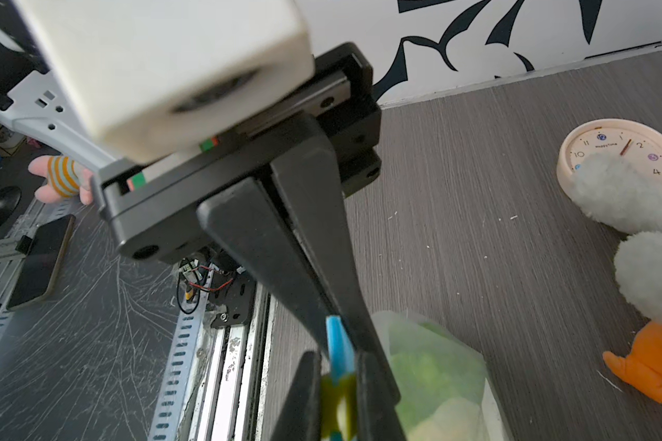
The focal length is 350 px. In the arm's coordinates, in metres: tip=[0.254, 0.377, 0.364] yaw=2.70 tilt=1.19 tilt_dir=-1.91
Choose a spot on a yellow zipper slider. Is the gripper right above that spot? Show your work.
Yellow zipper slider: pixel (338, 401)
Spot straight below the gripper: (349, 369)
Offset right in the picture: about 0.001 m
Offset up in the picture: about -0.009 m
Picture right, in the arm's axes = (cos(yaw), sin(yaw)) = (cos(2.70), sin(2.70)) = (-0.904, 0.427)
Picture up, in the arm's axes = (-sin(yaw), cos(yaw)) = (-0.427, -0.904)
Move = offset right * picture right + offset up * picture up = 0.001 * (-0.904, 0.427) + (-0.009) * (-0.427, -0.904) = (0.003, 0.009) m
Goal = tip + move = (0.254, 0.377) + (0.003, 0.009) = (0.257, 0.386) m
Distance to move = sqrt(0.003^2 + 0.009^2) = 0.009 m
Lined up (within 0.02 m)? 0.009 < 0.02, so yes
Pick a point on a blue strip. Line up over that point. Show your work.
Blue strip: pixel (334, 335)
Spot straight below the gripper: (349, 369)
Offset right in the picture: about -0.003 m
Offset up in the picture: about 0.007 m
Picture right, in the arm's axes = (cos(yaw), sin(yaw)) = (cos(2.70), sin(2.70)) = (-0.904, 0.427)
Picture up, in the arm's axes = (-sin(yaw), cos(yaw)) = (-0.427, -0.904)
Move = offset right * picture right + offset up * picture up = -0.003 * (-0.904, 0.427) + 0.007 * (-0.427, -0.904) = (0.000, -0.008) m
Goal = tip + move = (0.254, 0.377) + (0.000, -0.008) = (0.254, 0.369) m
Distance to move = sqrt(0.000^2 + (-0.008)^2) = 0.008 m
Lined up already (within 0.02 m)? 0.008 < 0.02, so yes
